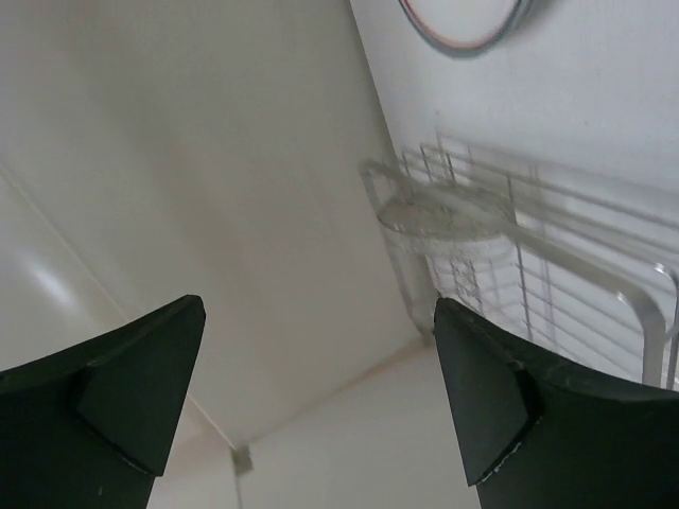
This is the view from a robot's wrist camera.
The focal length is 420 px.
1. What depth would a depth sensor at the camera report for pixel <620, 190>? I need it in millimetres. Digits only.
331
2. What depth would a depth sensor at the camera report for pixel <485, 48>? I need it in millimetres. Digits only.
345
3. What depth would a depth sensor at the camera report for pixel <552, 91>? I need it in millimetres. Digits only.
346
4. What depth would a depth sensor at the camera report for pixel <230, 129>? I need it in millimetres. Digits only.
620
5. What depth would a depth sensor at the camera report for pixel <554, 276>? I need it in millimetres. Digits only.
464
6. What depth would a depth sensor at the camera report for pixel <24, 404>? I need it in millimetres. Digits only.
64
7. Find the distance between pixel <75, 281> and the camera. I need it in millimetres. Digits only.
629
